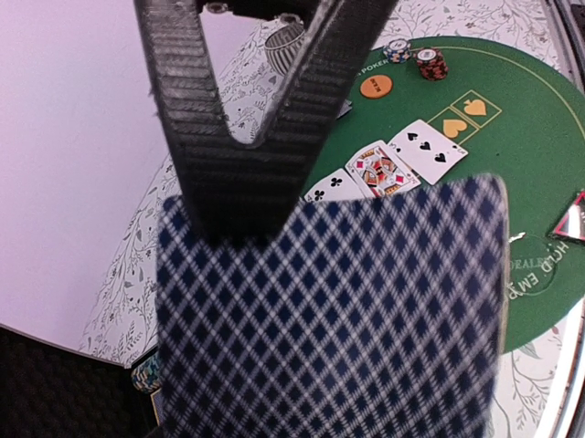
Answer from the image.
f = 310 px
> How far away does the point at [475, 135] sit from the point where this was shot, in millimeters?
The point at [475, 135] sits about 314 mm away.
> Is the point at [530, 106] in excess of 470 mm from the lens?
no
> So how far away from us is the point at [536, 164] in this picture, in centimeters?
I'd estimate 26 cm.
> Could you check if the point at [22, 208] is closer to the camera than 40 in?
yes
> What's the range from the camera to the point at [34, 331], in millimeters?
About 425 mm from the camera.
